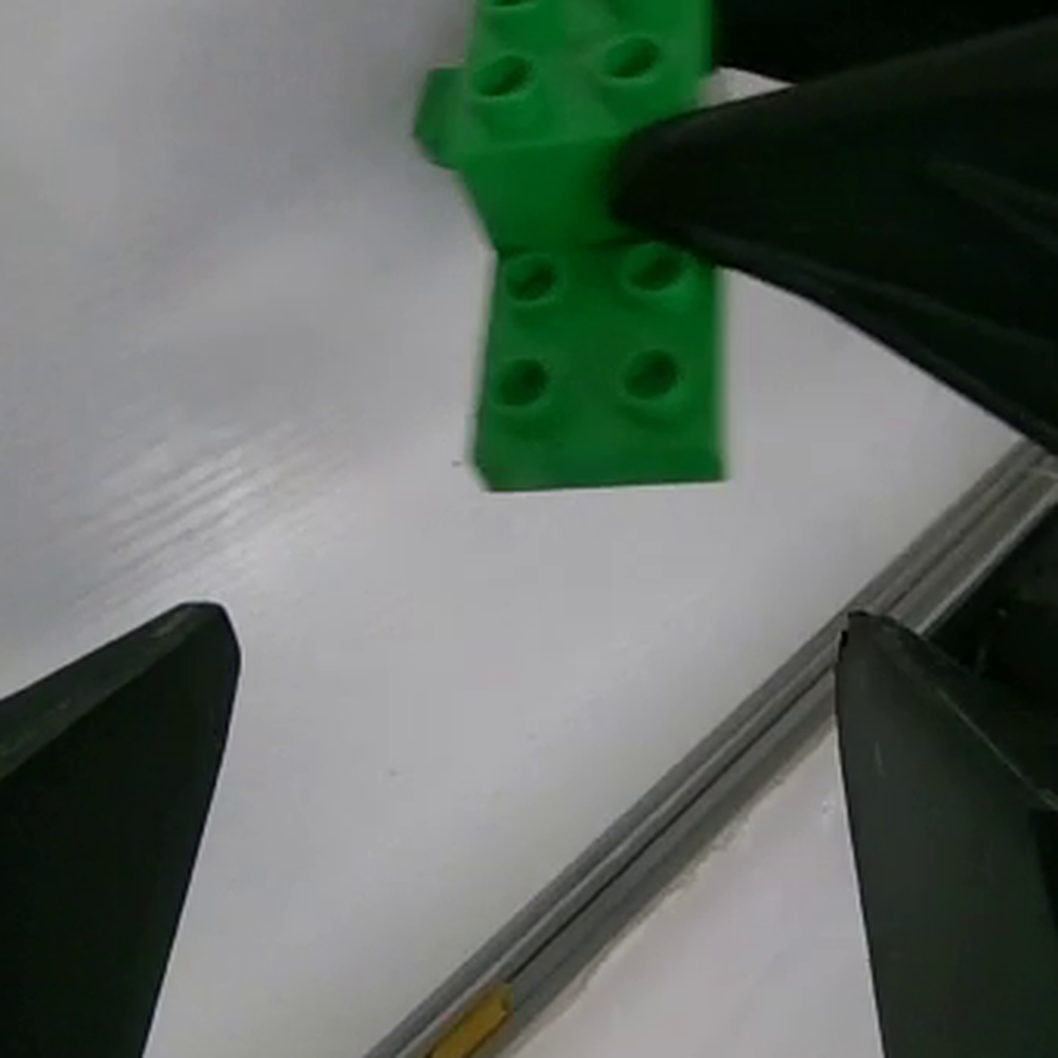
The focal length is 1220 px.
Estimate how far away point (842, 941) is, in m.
0.587
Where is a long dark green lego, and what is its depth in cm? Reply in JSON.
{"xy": [580, 57], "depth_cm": 14.9}
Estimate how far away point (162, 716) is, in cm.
12.6
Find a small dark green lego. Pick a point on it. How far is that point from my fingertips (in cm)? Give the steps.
Where the fingertips would meet: at (513, 639), depth ≈ 14.9 cm
Small dark green lego: at (601, 366), depth ≈ 15.1 cm
Forward = object depth - fingertip depth = 15.1 - 14.9 = 0.2 cm
Right of the fingertips ≈ 1.1 cm
Down from the fingertips ≈ -3.4 cm
Straight-line distance = √(forward² + right² + down²) = √(0.2² + 1.1² + (-3.4)²) = 3.6 cm
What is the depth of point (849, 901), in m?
0.582
